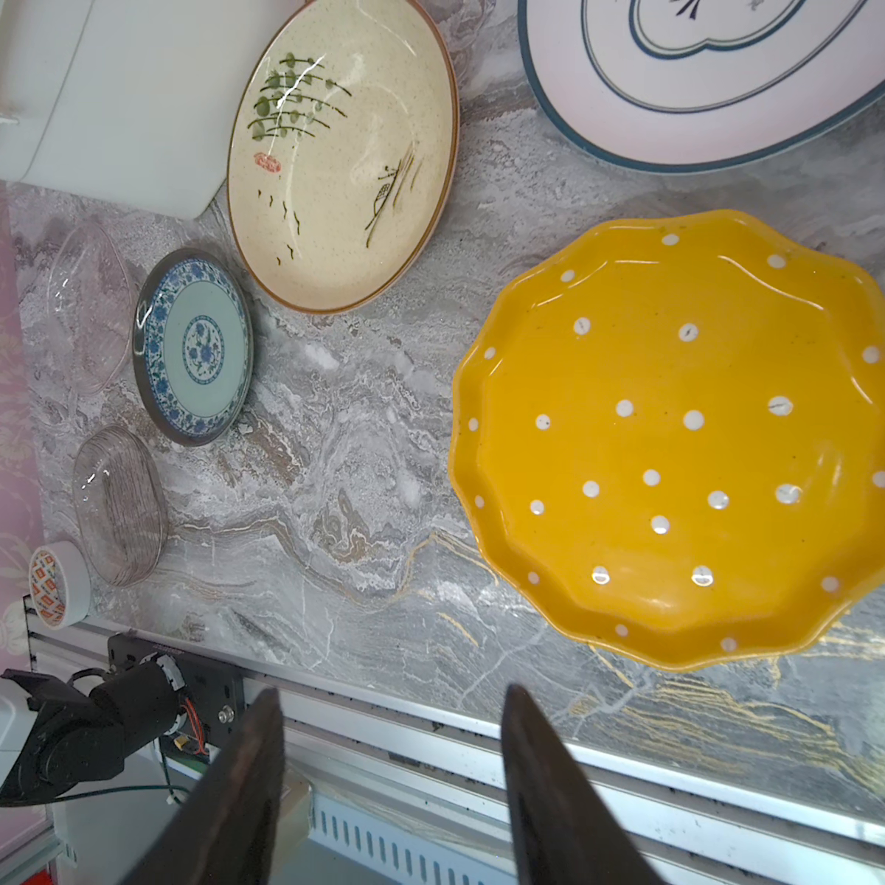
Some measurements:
Side of the gripper the white plastic bin at 82,96 is on (as seen in the image): left
In terms of distance from the viewer, the dotted yellow plate at 697,407 is, compared with the round white dark-rimmed plate at 190,355, closer.
Relative to the round white dark-rimmed plate at 190,355, the white plastic bin at 82,96 in camera depth is closer.
In this picture, the dotted yellow plate at 697,407 is positioned, with respect to the round white dark-rimmed plate at 190,355, to the right.
